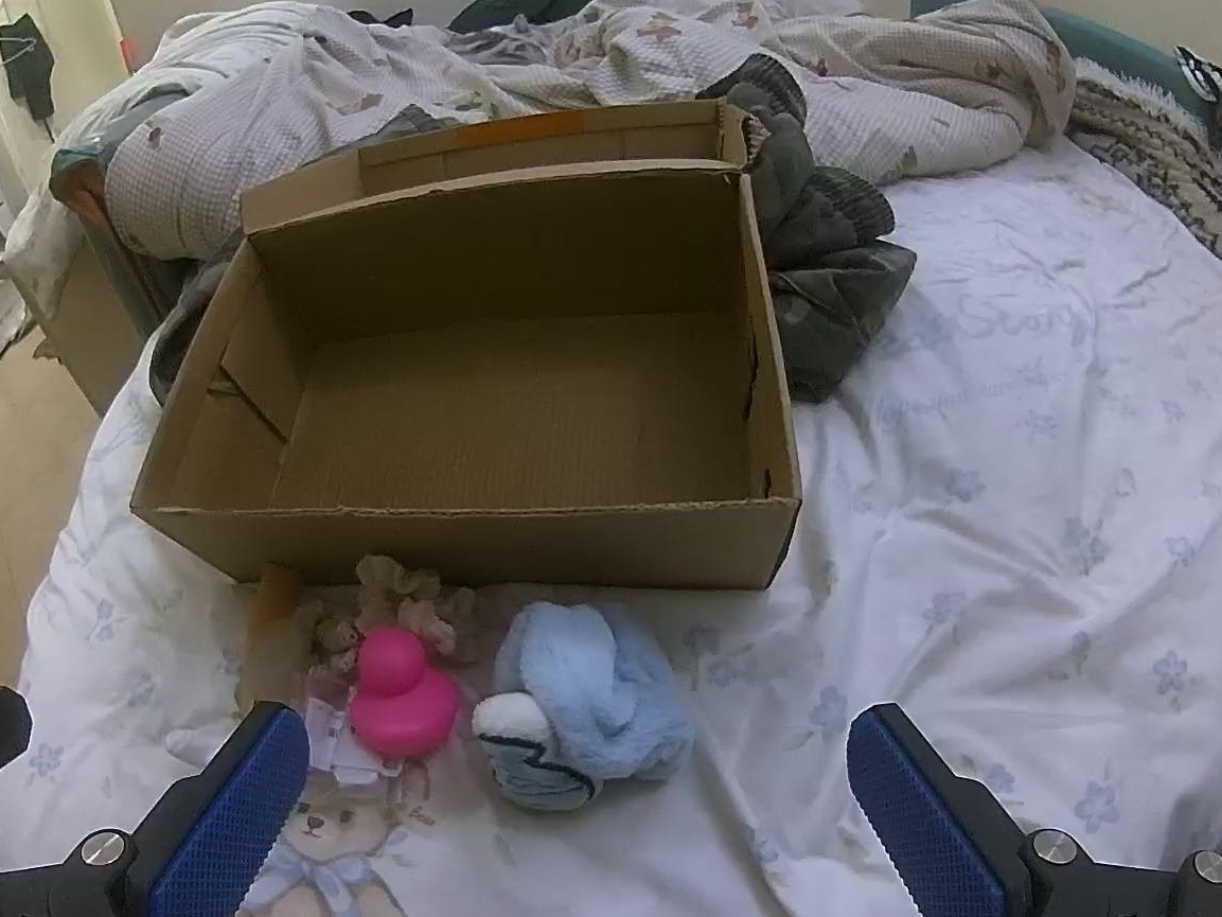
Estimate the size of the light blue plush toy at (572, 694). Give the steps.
Real span ≈ 6.8 cm
Edges: (542, 602), (602, 785)
Span in pixels = √((602 − 542)² + (785 − 602)²) = 193 px
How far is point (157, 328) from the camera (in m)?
0.607
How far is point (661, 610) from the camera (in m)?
0.285
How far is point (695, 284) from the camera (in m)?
0.348
